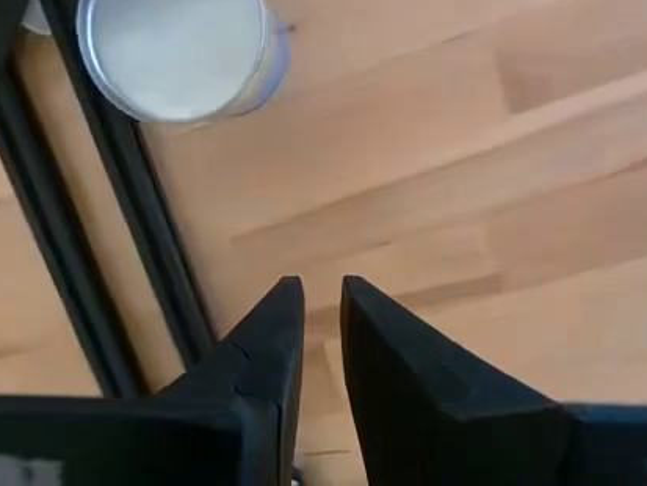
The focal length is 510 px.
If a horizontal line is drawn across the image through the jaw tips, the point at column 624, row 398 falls below it.
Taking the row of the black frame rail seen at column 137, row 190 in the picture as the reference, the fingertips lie below it.
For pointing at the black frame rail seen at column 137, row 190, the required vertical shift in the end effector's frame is down.
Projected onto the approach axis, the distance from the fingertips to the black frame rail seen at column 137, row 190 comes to 167 mm.
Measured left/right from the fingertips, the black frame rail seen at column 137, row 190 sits 84 mm to the left.
